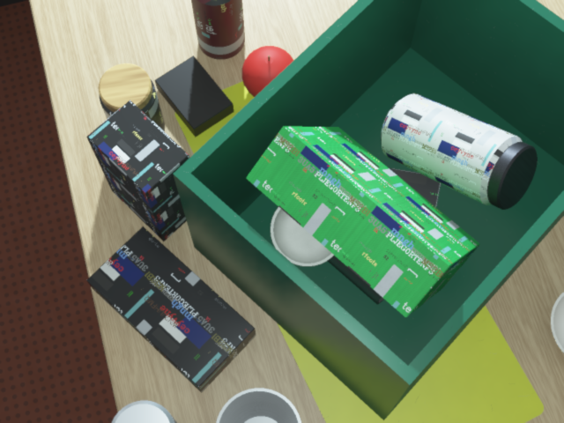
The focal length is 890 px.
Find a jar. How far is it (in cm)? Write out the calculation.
Location: (458, 151)
Edge pixels: (385, 120), (530, 183)
Apparent size = √((530 − 385)² + (183 − 120)²) = 158 px
Actual size ≈ 16.3 cm
Depth = focal length × actual size ÷ apparent size = 890 × 16.3 ÷ 158 = 91.8 cm
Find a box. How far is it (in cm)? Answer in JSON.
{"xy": [141, 167], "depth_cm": 94.1}
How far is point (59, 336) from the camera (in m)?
1.977
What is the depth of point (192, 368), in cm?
98.0
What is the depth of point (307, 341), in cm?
98.1
